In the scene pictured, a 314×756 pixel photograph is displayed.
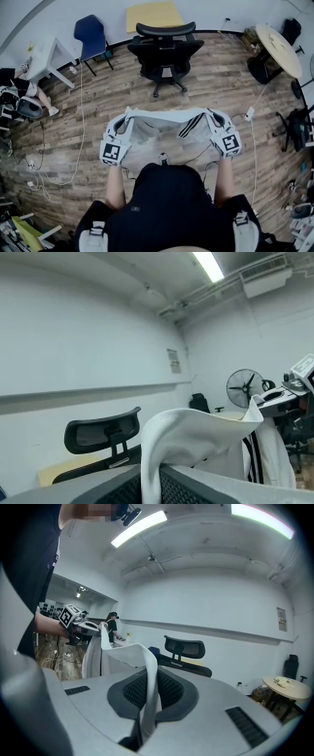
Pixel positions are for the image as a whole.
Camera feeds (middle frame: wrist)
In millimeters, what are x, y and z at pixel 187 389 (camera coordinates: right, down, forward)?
(722, 276, 3477)

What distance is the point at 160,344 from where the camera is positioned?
9.631 ft

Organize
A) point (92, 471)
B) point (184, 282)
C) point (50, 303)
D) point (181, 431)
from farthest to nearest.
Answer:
point (184, 282)
point (50, 303)
point (92, 471)
point (181, 431)

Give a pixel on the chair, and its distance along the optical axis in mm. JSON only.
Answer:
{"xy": [101, 437], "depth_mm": 523}

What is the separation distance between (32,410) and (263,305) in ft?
13.959

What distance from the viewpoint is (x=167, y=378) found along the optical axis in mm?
2857

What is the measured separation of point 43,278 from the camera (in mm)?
1367

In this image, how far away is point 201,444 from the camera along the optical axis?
0.127 m

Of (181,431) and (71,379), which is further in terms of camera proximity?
(71,379)

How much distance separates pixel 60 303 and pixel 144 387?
66.99 inches

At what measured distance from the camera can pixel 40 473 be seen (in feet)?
3.280

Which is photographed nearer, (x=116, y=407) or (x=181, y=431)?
(x=181, y=431)

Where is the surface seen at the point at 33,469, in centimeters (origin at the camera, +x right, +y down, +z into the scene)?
(-118.8, 86.0, 99.4)

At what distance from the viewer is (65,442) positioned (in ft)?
1.591

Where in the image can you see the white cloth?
(167, 459)

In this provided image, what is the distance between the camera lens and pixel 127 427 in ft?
2.085

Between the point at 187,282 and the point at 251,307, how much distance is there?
151.0 centimetres

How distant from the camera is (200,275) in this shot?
99.76 inches

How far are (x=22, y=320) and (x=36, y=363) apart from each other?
19.32 inches
